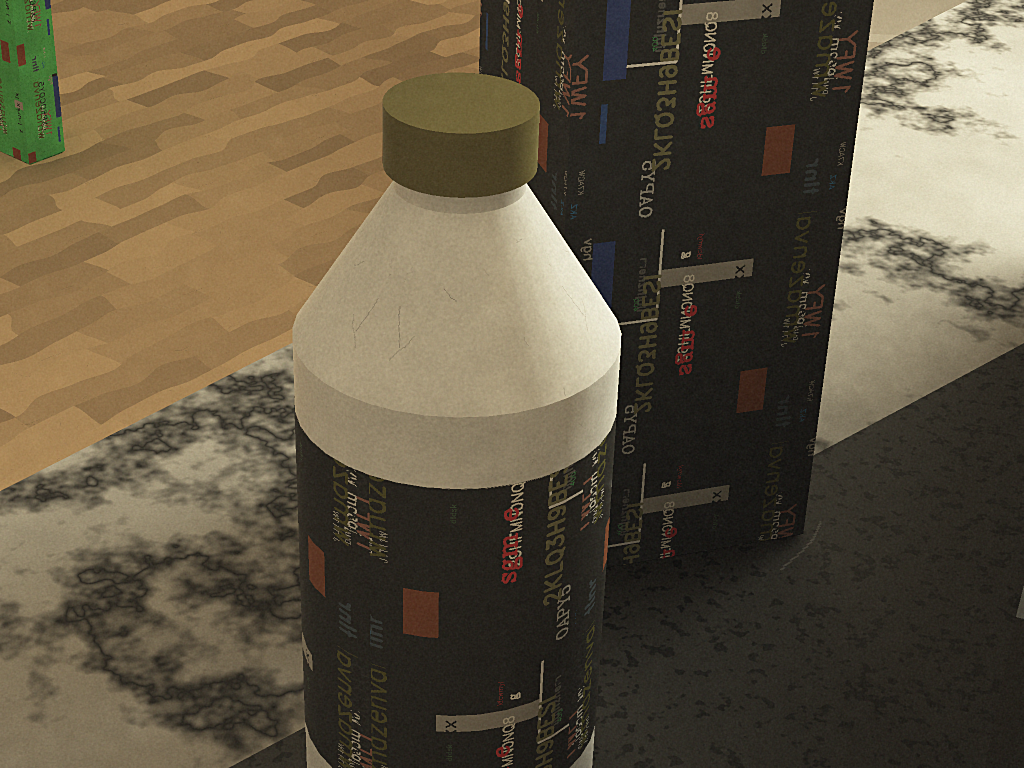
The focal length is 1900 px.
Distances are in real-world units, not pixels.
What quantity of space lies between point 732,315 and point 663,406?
1.17 inches

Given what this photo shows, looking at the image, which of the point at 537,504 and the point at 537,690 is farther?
the point at 537,690

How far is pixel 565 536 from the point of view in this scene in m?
0.384

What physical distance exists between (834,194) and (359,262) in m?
0.152

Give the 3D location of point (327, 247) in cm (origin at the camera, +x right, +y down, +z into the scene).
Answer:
(-23.5, -17.4, 242.9)

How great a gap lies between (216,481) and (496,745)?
0.168 meters

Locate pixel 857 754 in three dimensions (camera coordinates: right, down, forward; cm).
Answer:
(8.2, 8.8, 45.1)

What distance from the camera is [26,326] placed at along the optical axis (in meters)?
2.231

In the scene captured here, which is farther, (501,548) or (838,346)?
(838,346)

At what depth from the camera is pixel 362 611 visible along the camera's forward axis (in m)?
0.389

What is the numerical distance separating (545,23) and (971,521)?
0.639 feet

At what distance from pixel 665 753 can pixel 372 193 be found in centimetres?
216.1

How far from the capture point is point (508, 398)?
0.361 meters

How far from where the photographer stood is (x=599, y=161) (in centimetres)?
44.6

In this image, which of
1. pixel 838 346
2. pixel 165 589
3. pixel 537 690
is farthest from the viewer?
pixel 838 346

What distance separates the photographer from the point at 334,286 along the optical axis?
375mm

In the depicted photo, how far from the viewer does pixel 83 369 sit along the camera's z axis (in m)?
2.151

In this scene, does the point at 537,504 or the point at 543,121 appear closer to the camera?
the point at 537,504

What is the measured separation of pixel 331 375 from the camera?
36.8 cm

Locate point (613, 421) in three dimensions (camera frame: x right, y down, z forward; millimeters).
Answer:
(21, 8, 390)

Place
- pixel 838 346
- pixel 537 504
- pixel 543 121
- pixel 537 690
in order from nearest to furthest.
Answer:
1. pixel 537 504
2. pixel 537 690
3. pixel 543 121
4. pixel 838 346

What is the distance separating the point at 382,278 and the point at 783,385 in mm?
166

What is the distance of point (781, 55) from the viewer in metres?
0.447
